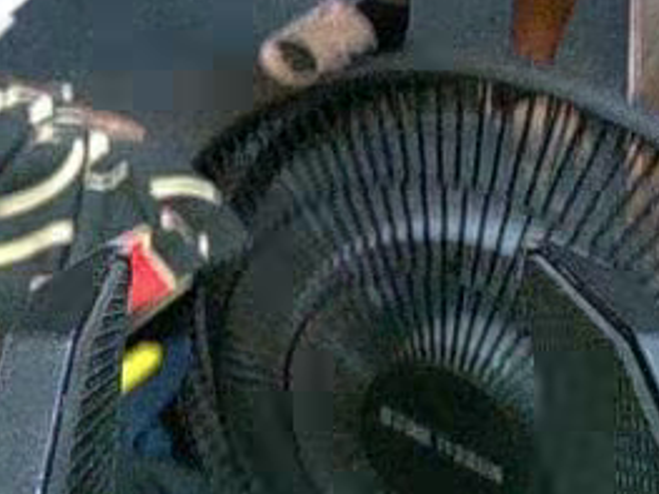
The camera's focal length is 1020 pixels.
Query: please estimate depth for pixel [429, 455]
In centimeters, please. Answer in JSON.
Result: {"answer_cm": 46.8}
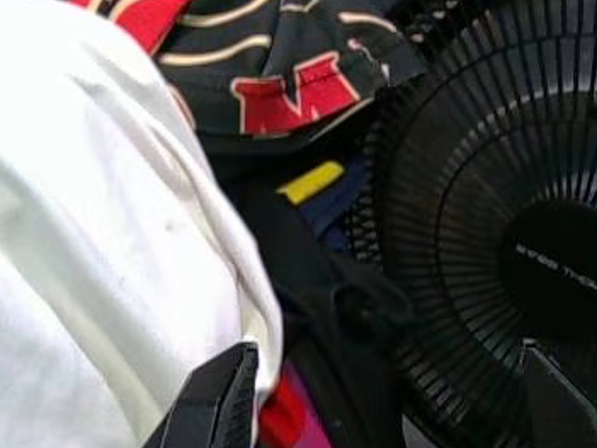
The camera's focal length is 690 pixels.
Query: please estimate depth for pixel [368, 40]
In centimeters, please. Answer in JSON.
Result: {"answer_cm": 32.0}
